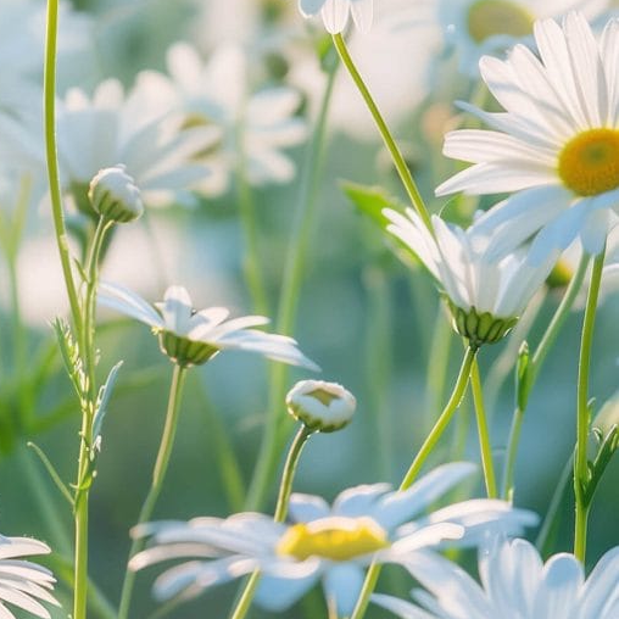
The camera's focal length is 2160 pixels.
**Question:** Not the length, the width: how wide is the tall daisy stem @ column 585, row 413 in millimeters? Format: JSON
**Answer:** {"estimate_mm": 2}

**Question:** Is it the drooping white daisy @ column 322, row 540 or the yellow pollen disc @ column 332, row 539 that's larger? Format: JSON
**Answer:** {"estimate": "drooping white daisy"}

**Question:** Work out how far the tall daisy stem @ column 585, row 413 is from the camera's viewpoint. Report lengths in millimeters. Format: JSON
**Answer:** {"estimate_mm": 307}

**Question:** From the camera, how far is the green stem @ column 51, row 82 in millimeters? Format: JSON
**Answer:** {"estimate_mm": 304}

